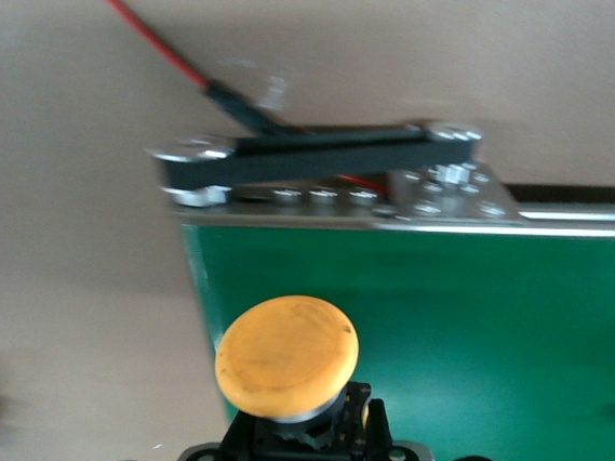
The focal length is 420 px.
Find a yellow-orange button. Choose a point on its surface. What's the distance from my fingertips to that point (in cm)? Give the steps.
Where the fingertips would meet: at (313, 422), depth ≈ 16.4 cm
Yellow-orange button: at (288, 357), depth ≈ 11.0 cm
Forward = object depth - fingertip depth = 11.0 - 16.4 = -5.4 cm
Right of the fingertips ≈ -0.3 cm
Down from the fingertips ≈ -3.8 cm
Total distance = sqrt(forward^2 + right^2 + down^2) = sqrt((-5.4)^2 + (-0.3)^2 + (-3.8)^2) = 6.6 cm
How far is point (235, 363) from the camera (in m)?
0.109
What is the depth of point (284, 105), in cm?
20.0
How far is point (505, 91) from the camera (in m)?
0.191
